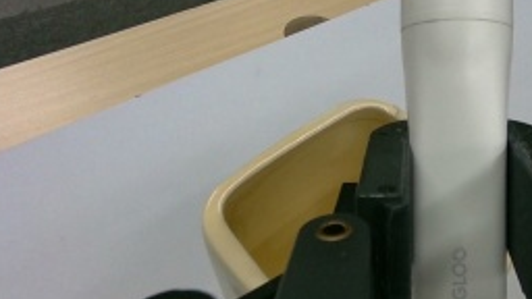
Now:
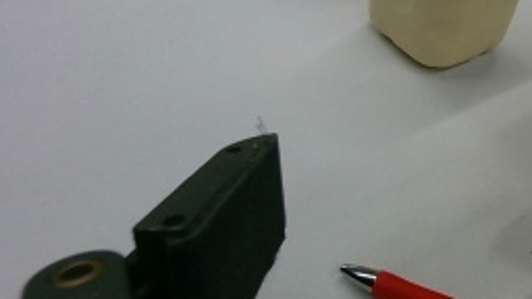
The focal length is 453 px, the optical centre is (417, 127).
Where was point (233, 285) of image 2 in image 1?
on the gripper
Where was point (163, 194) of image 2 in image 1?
out of view
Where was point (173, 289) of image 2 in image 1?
on the gripper
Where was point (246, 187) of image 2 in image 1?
on the gripper
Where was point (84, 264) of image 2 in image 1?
on the gripper
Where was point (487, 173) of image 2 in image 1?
out of view
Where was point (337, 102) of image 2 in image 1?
out of view
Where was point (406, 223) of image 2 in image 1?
out of view
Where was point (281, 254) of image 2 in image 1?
out of view
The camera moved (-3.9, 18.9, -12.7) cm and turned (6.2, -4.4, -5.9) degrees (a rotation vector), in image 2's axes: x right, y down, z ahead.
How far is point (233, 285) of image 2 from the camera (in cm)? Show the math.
Same point in image 1: it moves with the camera, so can't triangulate
Depth by eye ≈ 7.5 cm
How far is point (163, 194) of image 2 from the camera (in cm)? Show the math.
Same point in image 1: out of view, so can't triangulate
Depth by eye ≈ 20.7 cm
